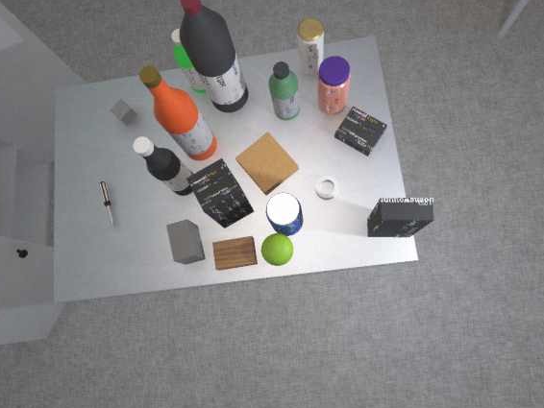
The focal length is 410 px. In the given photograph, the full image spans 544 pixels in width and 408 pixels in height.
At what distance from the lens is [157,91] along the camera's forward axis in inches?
26.59

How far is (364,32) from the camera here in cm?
178.2

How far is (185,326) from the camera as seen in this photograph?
1.573 m

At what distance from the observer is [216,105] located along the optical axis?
36.62 inches

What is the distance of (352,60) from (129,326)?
1274 mm

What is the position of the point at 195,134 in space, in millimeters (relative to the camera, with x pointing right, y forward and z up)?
(-151, 813, 136)

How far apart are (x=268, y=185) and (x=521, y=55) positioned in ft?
4.623

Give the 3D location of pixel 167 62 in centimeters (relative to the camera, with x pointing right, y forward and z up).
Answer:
(-46.7, 185.2, 63.1)

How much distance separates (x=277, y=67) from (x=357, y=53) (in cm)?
26.6

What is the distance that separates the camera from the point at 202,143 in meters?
0.858

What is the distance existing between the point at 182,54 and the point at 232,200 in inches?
12.91

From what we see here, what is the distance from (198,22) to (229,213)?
34.4 centimetres

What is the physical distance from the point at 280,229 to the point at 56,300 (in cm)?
52.3

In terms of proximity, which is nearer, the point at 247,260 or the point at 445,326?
the point at 247,260

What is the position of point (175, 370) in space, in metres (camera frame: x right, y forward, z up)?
(-0.365, 1.540, -0.628)

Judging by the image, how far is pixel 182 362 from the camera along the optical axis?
1.544m

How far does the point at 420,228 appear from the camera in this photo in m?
0.737

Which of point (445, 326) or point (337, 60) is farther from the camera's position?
point (445, 326)

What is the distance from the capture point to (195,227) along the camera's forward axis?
0.872 meters

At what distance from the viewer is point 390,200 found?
0.682m
